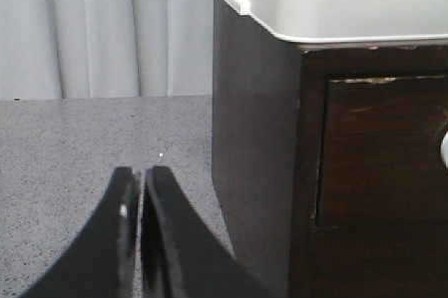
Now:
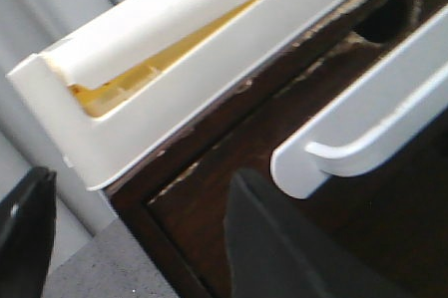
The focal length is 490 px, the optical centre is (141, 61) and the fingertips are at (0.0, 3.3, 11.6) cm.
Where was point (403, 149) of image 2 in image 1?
out of view
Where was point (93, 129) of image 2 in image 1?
out of view
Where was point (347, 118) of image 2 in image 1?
out of view
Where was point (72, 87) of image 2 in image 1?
out of view
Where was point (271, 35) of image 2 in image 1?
out of view
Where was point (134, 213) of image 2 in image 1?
[312, 79]
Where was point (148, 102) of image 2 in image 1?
out of view
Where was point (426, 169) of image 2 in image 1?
out of view
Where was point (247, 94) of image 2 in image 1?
out of view
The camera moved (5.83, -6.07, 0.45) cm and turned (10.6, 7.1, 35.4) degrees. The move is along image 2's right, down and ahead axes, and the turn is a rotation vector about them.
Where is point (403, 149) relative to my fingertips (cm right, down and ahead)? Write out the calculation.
In image 1: out of view, so can't triangulate
Depth by eye ≈ 26.2 cm
Right of the camera ≈ 13.8 cm
Down from the camera ≈ 4.7 cm
From the fingertips = (right, down, depth) - fingertips = (13.8, 4.7, 26.2) - (0.0, 3.3, 11.6) = (13.8, 1.4, 14.6) cm
Is that point where the fingertips would close? no
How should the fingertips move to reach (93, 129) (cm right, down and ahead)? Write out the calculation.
In image 1: out of view, so can't triangulate
Depth by eye ≈ 23.6 cm
Right of the camera = (x - centre x) · depth / focal length = (93 - 141) · 23.6 / 490 = -2.3 cm
Down from the camera = (y - centre y) · depth / focal length = (129 - 61) · 23.6 / 490 = 3.3 cm
From the fingertips = (right, down, depth) - fingertips = (-2.3, 3.3, 23.6) - (0.0, 3.3, 11.6) = (-2.3, 0.0, 12.0) cm
Is that point where the fingertips would close? no
